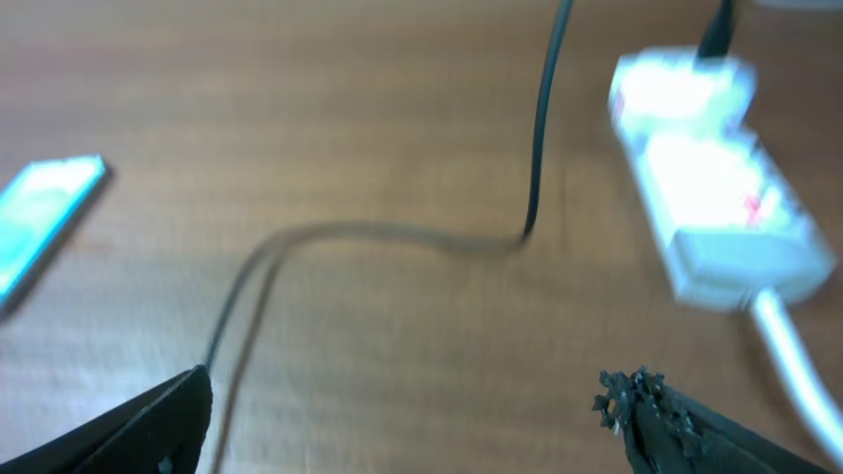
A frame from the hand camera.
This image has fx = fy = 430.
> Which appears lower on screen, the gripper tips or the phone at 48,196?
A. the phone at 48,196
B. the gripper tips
B
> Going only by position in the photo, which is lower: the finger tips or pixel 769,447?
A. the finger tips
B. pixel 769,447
B
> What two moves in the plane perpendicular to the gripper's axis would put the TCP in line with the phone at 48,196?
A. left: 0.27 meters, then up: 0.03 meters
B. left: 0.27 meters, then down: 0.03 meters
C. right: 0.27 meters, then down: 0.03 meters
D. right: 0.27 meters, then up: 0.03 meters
B
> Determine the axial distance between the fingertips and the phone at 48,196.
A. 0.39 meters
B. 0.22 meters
B
